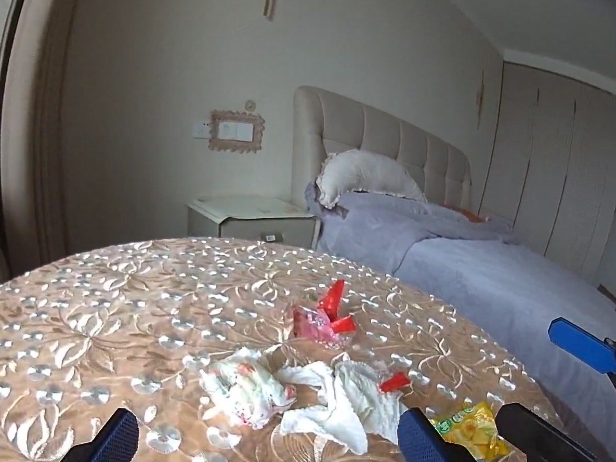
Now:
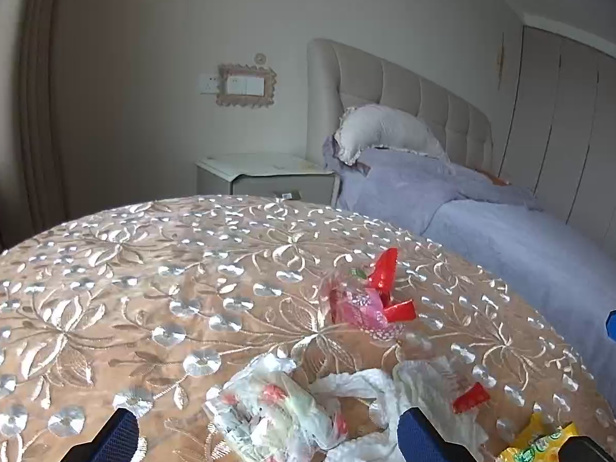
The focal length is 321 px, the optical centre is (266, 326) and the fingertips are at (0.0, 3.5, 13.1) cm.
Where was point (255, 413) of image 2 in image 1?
[232, 381]
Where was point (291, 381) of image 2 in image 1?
[258, 363]
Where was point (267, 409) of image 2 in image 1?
[240, 377]
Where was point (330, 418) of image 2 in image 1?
[283, 386]
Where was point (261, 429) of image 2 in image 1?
[236, 390]
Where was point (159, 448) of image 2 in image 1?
[165, 411]
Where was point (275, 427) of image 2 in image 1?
[245, 389]
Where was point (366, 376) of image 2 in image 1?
[312, 367]
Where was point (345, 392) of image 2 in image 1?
[299, 380]
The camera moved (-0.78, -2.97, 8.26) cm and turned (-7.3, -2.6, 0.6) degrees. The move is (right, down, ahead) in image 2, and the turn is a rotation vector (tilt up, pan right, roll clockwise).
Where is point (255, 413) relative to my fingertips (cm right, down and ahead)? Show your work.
Match in image 1: (232, 381)
Lens distortion: small
Without the rotation = (232, 381) rotated by (7.3, 2.6, -0.6) degrees = (247, 340)
Parallax in y = 340 - 413 = -73 px
Pixels from centre = 340 - 326 = 14 px
Depth = (focal length * move down - pixels from centre * move ahead) / parallax = (321 * (-2.97) - 14 * 8.26) / (-73) = (-953.37 - 115.64) / (-73) = -1069.01 / (-73) = 14.6 cm
Right of the camera = (x - centre x) * depth / focal length = (255 - 266) * 14.6 / 321 = -0.5 cm
Down from the camera = (y - centre y) * depth / focal length = (413 - 326) * 14.6 / 321 = 4.0 cm
Offset = (right, down, depth) - fingertips = (-0.5, 4.0, 14.6) - (0.0, 3.5, 13.1) = (-0.5, 0.5, 1.5) cm
Between the fingers? maybe
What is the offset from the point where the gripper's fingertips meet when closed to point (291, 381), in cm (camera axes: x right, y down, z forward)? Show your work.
Match in image 1: (258, 363)
Lens distortion: small
Without the rotation = (258, 363) rotated by (7.3, 2.6, -0.6) degrees = (273, 322)
Parallax in y = 322 - 381 = -59 px
Pixels from centre = 322 - 326 = -4 px
Depth = (focal length * move down - pixels from centre * move ahead) / parallax = (321 * (-2.97) - (-4) * 8.26) / (-59) = (-953.37 - (-33.04)) / (-59) = -920.33 / (-59) = 15.6 cm
Right of the camera = (x - centre x) * depth / focal length = (291 - 266) * 15.6 / 321 = 1.2 cm
Down from the camera = (y - centre y) * depth / focal length = (381 - 326) * 15.6 / 321 = 2.7 cm
Offset = (right, down, depth) - fingertips = (1.2, 2.7, 15.6) - (0.0, 3.5, 13.1) = (1.2, -0.8, 2.5) cm
Between the fingers? no
